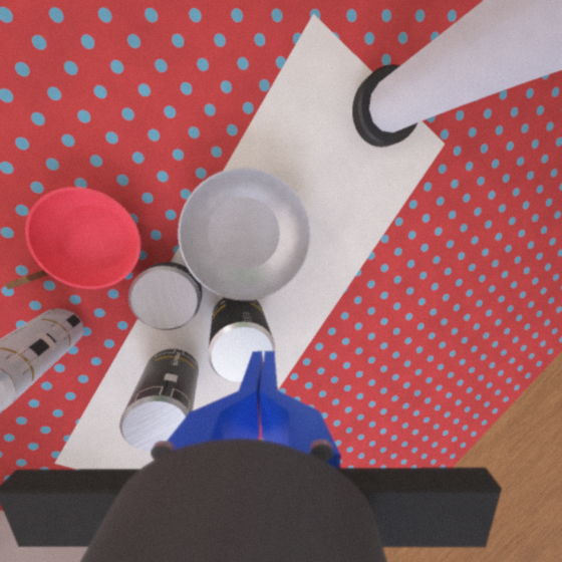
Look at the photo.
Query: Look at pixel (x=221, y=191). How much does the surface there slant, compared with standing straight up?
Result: 43°
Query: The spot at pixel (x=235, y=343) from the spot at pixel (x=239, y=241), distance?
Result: 14 cm
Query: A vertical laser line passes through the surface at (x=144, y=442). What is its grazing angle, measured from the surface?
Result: 90°
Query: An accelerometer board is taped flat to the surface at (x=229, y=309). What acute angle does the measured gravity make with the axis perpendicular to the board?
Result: 90°
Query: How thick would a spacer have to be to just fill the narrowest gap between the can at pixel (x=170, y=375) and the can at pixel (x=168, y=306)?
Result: 4 cm
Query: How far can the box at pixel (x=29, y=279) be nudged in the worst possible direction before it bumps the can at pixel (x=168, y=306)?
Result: 9 cm
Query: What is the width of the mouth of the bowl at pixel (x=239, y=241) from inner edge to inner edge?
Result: 15 cm
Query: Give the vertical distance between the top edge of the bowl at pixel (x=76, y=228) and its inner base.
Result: 3 cm
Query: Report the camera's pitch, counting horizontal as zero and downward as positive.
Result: 71°
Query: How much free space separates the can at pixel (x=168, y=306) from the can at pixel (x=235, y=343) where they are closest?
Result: 2 cm
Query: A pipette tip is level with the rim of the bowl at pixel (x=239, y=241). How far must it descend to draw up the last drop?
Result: 5 cm
